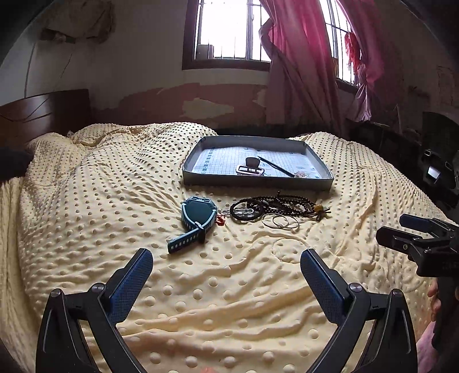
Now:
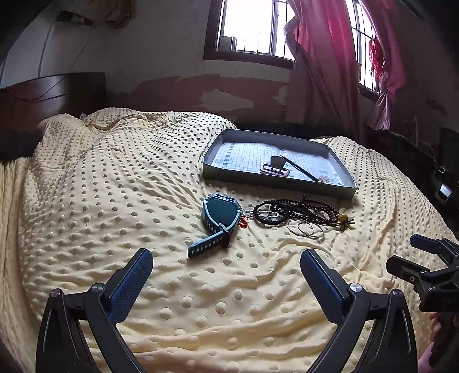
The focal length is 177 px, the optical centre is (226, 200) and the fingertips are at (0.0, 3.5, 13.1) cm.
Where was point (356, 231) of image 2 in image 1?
[333, 219]
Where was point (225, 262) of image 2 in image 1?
[201, 255]
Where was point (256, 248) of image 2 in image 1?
[231, 242]
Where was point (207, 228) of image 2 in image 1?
[185, 227]
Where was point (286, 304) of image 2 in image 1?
[258, 289]
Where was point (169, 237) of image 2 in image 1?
[152, 237]
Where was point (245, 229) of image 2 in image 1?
[222, 226]
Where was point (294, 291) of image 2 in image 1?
[266, 277]
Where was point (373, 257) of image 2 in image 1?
[351, 242]
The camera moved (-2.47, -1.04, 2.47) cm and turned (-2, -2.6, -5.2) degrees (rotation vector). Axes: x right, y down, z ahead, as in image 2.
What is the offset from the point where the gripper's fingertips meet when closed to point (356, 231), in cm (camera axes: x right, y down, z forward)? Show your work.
Match in image 1: (333, 219)
Lens distortion: too large to triangulate
Depth ≈ 23.7 cm
Right of the camera ≈ 22.0 cm
Down from the camera ≈ 5.2 cm
Offset = (right, down, depth) - fingertips = (22.0, 5.2, 23.7) - (0.0, 3.5, 13.1) = (22.0, 1.7, 10.6) cm
If I closed now, would that point be between the fingertips? no
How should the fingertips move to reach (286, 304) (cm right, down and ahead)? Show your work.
Match in image 1: (258, 289)
Lens distortion: too large to triangulate
Depth ≈ 14.1 cm
Right of the camera ≈ 5.7 cm
Down from the camera ≈ 10.0 cm
Offset = (right, down, depth) - fingertips = (5.7, 10.0, 14.1) - (0.0, 3.5, 13.1) = (5.7, 6.5, 1.0) cm
If I closed now, would that point be between the fingertips? no
